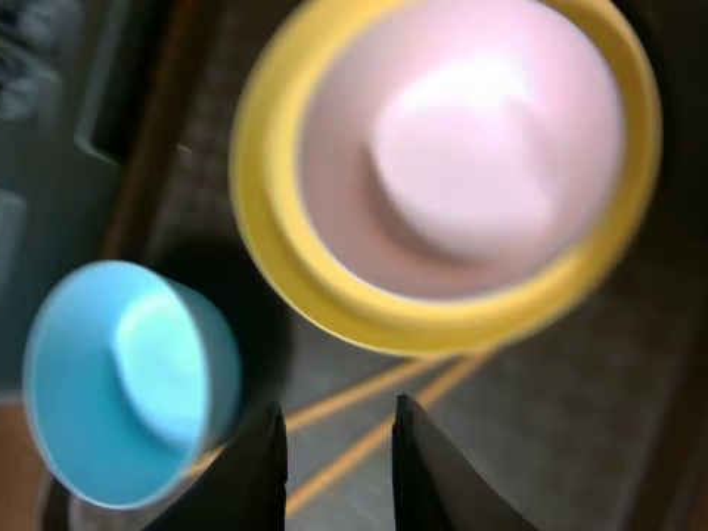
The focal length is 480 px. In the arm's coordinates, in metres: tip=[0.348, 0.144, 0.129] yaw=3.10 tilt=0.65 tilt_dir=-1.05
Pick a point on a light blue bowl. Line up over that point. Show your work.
Light blue bowl: pixel (132, 351)
Going straight down, the gripper lands at: (441, 370)
Error right in the image ~ -0.185 m
Error up in the image ~ 0.002 m
Image right, in the arm's axes = (cos(yaw), sin(yaw)) = (cos(3.10), sin(3.10)) = (-0.999, 0.042)
Image up, in the arm's axes = (-sin(yaw), cos(yaw)) = (-0.042, -0.999)
Move = error right * image right + error up * image up = -0.185 * (-0.999, 0.042) + 0.002 * (-0.042, -0.999) = (0.185, -0.010) m
Target = tip + move = (0.348, 0.144) + (0.185, -0.010) = (0.533, 0.134) m
Distance to move = sqrt(0.185**2 + (-0.010)**2) = 0.185 m
Already lined up (within 0.02 m)? 0.185 >= 0.02, so no
